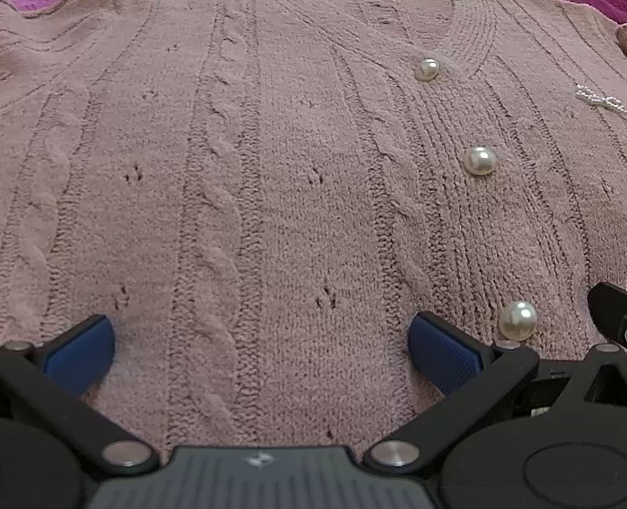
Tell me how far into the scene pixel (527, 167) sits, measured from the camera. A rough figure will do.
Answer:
Estimated at 19 cm.
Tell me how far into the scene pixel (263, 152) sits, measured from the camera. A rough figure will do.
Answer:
Estimated at 18 cm.
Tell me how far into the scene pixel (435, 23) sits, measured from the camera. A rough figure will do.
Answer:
Estimated at 27 cm.
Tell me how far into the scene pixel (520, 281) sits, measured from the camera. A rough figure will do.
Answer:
Estimated at 15 cm.
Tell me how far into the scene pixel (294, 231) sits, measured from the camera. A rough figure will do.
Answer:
Estimated at 16 cm.
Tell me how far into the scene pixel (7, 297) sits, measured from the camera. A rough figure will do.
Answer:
Estimated at 14 cm.
